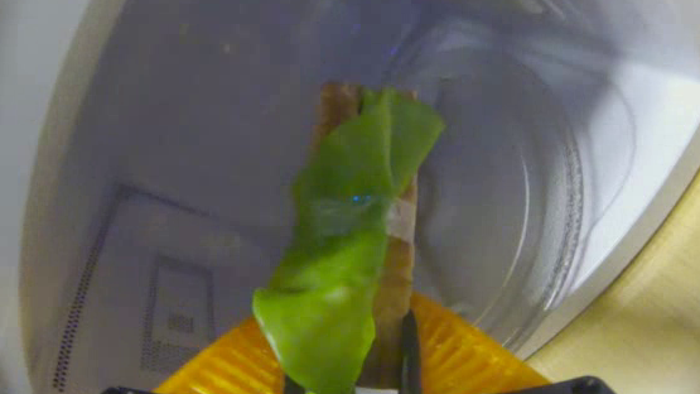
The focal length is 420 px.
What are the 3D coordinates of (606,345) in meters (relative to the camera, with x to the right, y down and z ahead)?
(0.127, 0.092, 0.160)

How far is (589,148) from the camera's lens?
15.5cm

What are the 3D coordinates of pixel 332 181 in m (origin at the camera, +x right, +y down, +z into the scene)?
(-0.005, -0.005, 0.116)

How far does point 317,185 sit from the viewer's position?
0.116 meters

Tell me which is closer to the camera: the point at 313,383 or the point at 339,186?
the point at 313,383

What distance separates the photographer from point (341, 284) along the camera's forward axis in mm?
98

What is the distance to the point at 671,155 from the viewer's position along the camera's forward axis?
12.1 centimetres

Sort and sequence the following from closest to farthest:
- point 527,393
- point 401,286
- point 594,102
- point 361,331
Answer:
point 527,393 → point 361,331 → point 401,286 → point 594,102

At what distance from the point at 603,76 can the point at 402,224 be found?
12.3 cm

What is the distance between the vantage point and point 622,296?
0.166m

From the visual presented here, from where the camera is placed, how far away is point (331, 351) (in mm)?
93

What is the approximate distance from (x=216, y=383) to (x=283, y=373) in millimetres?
17

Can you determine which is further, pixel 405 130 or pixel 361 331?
pixel 405 130

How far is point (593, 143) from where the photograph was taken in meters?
0.153

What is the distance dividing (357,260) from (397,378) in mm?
40

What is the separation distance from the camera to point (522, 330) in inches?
6.57

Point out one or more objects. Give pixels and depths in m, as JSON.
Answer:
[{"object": "green-leafed sandwich", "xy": [346, 254], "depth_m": 0.104}]

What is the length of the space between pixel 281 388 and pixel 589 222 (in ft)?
0.452
